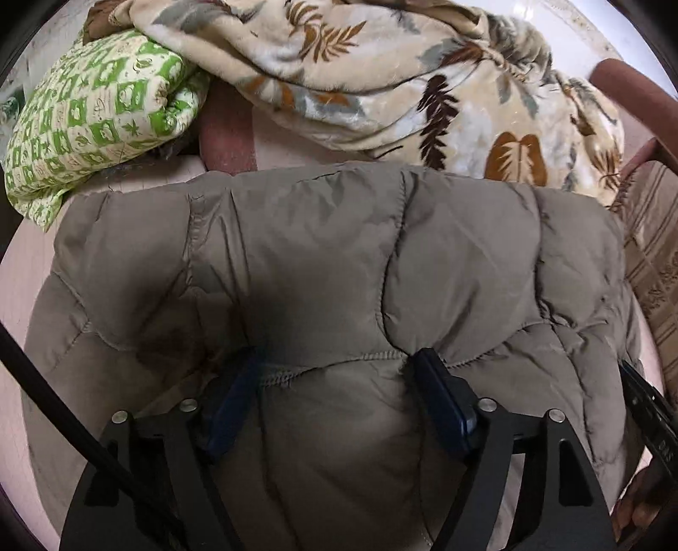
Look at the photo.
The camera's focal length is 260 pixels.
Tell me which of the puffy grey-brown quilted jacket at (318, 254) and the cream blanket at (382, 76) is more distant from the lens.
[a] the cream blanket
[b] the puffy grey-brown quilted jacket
a
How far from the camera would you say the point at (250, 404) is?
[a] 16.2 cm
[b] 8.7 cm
b
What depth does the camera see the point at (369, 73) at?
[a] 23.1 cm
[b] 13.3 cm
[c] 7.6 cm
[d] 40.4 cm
a
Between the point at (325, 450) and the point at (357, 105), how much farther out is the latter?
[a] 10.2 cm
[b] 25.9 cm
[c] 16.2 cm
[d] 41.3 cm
c
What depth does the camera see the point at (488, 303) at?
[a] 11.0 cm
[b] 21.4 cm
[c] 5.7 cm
a
